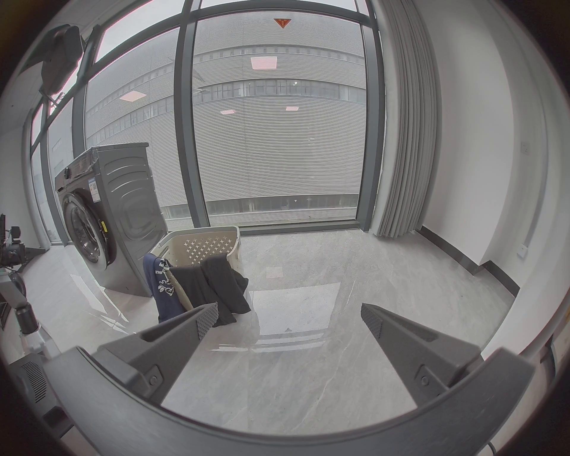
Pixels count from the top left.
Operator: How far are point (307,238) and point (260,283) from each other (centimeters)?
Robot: It's about 60.1 centimetres.
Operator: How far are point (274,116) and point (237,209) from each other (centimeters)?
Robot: It's about 82.0 centimetres.
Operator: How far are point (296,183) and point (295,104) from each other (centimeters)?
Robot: It's about 63.6 centimetres.
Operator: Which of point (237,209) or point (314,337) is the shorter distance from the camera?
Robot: Point (314,337), it seems.
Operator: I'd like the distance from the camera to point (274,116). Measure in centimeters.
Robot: I'd estimate 101.6 centimetres.
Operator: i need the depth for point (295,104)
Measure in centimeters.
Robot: The camera is 98.8 centimetres from point (295,104).
